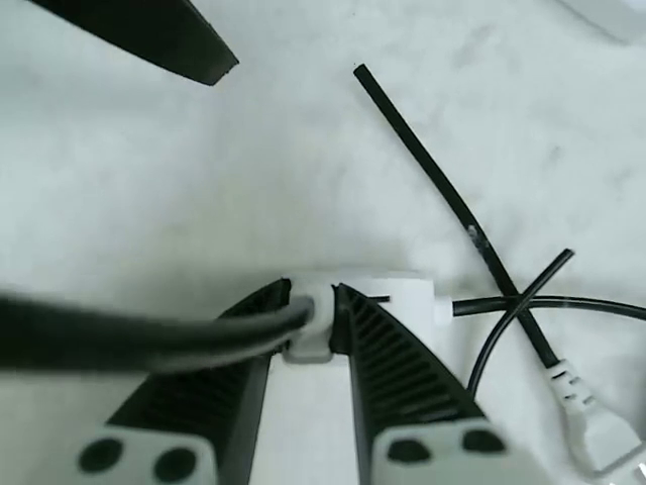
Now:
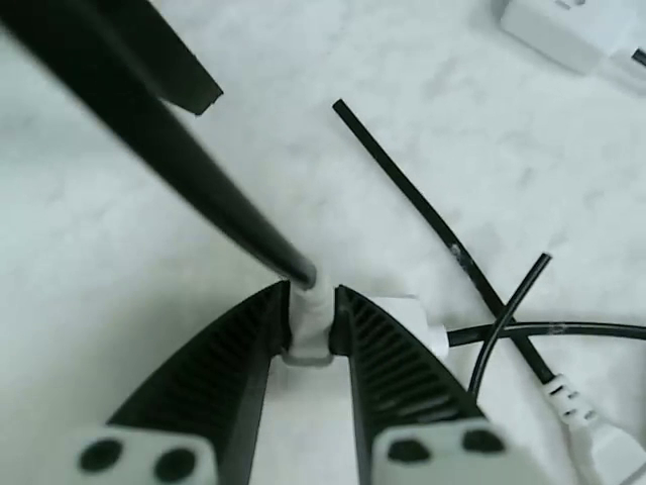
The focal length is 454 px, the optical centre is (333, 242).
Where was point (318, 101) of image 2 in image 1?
[339, 65]
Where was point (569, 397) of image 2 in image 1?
[570, 382]
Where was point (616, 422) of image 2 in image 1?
[613, 407]
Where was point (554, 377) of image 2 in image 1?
[558, 362]
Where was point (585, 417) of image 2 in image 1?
[584, 402]
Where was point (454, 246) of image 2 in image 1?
[471, 227]
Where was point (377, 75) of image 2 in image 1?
[403, 37]
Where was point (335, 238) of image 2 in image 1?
[350, 213]
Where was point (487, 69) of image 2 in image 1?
[522, 34]
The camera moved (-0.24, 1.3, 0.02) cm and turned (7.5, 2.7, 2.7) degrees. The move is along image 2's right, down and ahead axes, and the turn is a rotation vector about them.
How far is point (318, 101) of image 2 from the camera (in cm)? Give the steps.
Match in image 1: (339, 65)
Lens distortion: small
Corrected for the turn = (339, 65) rotated by (-7.5, -2.7, -2.7) degrees = (311, 131)
Shift in y = 131 - 101 = 30 px
Pixels from centre = 131 - 242 = -111 px
Depth = (focal length * move down - pixels from centre * move ahead) / shift = (454 * 1.3 - (-111) * 0.02) / 30 = (590.2 - (-2.22)) / 30 = 592.42 / 30 = 19.7 cm
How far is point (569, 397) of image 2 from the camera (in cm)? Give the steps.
Match in image 1: (570, 382)
Lens distortion: small
Corrected for the turn = (570, 382) rotated by (-7.5, -2.7, -2.7) degrees = (562, 434)
Shift in y = 434 - 397 = 37 px
Pixels from centre = 434 - 242 = 192 px
Depth = (focal length * move down - pixels from centre * move ahead) / shift = (454 * 1.3 - 192 * 0.02) / 37 = (590.2 - 3.84) / 37 = 586.36 / 37 = 15.8 cm
